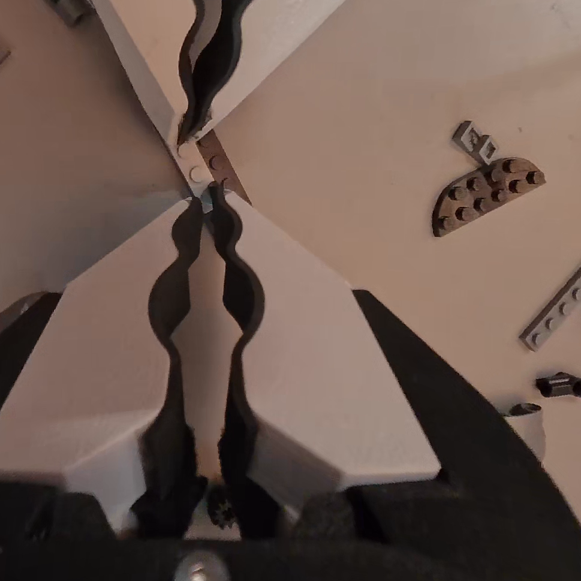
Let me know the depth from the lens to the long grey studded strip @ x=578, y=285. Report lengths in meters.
0.213 m

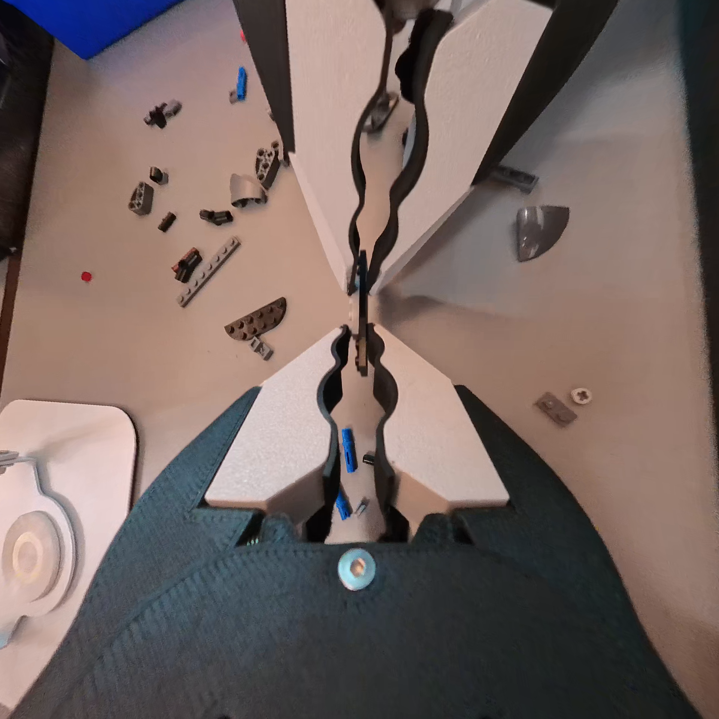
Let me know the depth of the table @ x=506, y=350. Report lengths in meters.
0.155 m

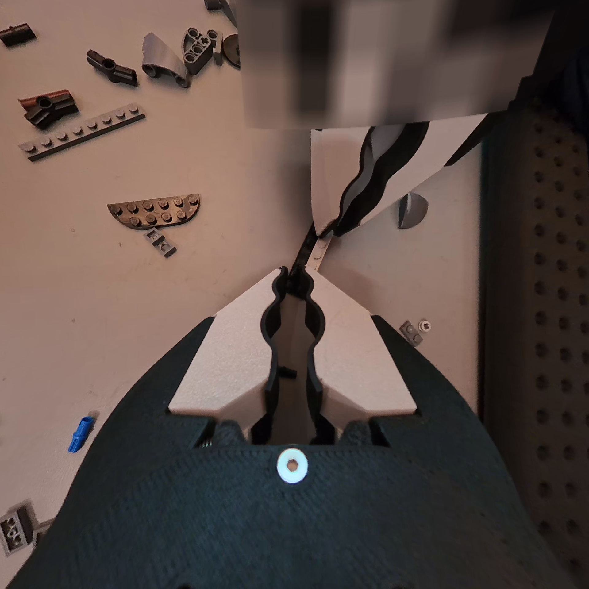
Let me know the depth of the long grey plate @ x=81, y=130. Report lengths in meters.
0.135 m

